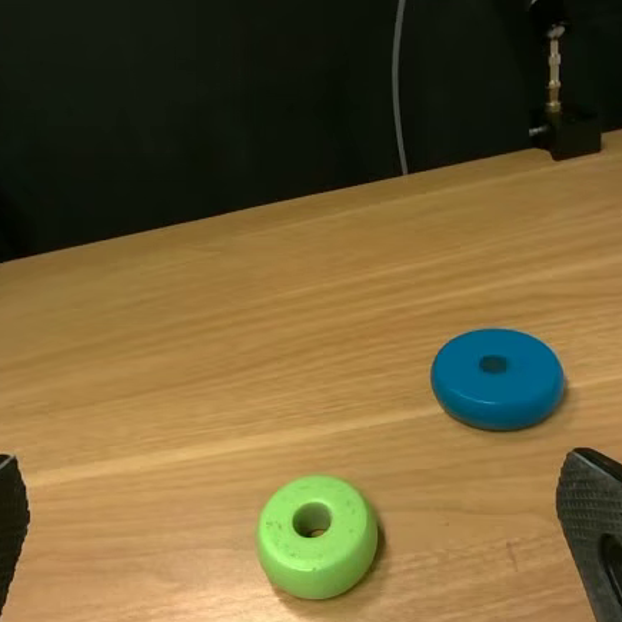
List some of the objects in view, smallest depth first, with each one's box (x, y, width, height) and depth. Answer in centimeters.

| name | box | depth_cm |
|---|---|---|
| green ring | [257, 476, 120, 123] | 24.5 |
| blue ring | [430, 329, 135, 101] | 28.7 |

